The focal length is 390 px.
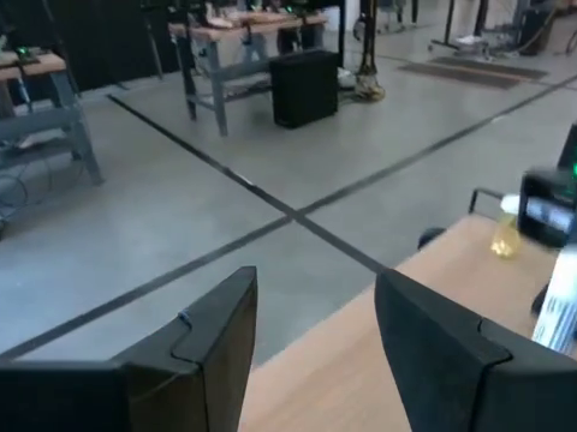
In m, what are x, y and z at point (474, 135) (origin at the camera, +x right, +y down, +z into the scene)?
(1.462, -0.639, 3.058)

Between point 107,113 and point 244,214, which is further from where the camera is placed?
point 107,113

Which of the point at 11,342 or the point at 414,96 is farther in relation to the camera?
the point at 414,96

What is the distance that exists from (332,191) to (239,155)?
2.845ft

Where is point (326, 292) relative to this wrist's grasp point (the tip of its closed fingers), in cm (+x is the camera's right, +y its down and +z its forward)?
(15.7, 31.6, 160.6)

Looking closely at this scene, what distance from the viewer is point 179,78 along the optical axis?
193.50 inches

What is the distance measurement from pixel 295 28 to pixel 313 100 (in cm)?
75.4

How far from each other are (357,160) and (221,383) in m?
2.810

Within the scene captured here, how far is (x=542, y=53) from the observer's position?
4.983 m

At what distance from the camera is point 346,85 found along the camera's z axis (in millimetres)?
3985

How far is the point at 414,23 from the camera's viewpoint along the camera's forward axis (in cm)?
599.0

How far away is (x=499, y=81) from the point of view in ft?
13.740

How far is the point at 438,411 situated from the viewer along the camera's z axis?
7.2cm

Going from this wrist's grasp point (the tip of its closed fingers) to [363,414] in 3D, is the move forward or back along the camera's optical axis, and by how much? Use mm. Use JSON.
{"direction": "forward", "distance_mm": 157}

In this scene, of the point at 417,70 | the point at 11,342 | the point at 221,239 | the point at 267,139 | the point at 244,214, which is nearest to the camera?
the point at 11,342

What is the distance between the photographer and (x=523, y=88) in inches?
154.80

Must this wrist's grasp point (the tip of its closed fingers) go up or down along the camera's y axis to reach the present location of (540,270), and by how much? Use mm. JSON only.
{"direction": "down", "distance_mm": 34}

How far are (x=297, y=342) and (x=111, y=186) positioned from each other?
263.5cm

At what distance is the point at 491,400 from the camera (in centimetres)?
5.7

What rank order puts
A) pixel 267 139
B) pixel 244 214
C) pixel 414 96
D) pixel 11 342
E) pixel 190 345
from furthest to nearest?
pixel 414 96
pixel 267 139
pixel 244 214
pixel 11 342
pixel 190 345

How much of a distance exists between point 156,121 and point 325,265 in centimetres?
254.3

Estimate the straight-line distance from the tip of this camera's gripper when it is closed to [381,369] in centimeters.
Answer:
22.0

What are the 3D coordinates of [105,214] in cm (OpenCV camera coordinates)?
(-111.6, -1.1, 235.7)

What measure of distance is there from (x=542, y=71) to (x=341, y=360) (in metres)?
5.323

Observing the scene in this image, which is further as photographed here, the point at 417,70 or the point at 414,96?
the point at 417,70

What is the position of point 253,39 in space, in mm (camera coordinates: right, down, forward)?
(-307, -1536, 3370)

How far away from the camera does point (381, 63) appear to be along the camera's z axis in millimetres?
4992
